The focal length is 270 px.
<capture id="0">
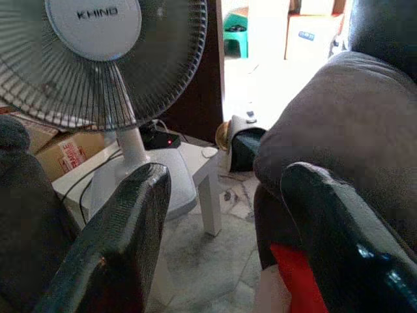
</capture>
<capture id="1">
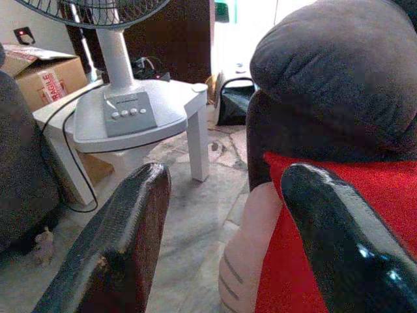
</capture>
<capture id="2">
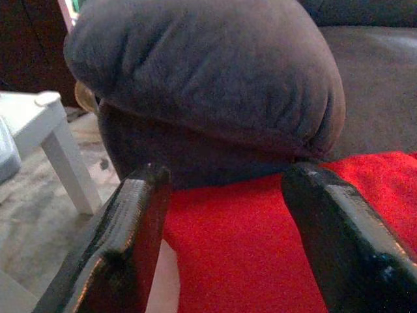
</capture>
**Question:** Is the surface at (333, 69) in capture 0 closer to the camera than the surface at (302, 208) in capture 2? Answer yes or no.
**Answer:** No

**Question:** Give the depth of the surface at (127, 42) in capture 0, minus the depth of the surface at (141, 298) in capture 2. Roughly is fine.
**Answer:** 255 millimeters

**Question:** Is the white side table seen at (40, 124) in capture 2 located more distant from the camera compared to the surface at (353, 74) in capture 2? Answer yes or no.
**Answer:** Yes

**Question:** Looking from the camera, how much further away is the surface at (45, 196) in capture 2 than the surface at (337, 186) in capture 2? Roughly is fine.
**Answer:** ~707 millimeters

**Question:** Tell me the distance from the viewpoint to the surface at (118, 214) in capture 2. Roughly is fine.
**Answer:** ~65 millimeters

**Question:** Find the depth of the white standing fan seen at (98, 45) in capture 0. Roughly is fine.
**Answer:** ~309 millimeters

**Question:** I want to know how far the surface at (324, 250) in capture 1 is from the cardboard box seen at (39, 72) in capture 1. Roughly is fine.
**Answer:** ~867 millimeters

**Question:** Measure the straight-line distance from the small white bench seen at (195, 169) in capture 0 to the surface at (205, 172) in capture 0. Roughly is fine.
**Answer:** ~45 millimeters

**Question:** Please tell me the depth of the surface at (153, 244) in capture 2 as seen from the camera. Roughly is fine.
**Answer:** ~76 millimeters

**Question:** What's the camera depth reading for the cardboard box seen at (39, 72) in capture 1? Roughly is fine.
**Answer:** ~726 millimeters

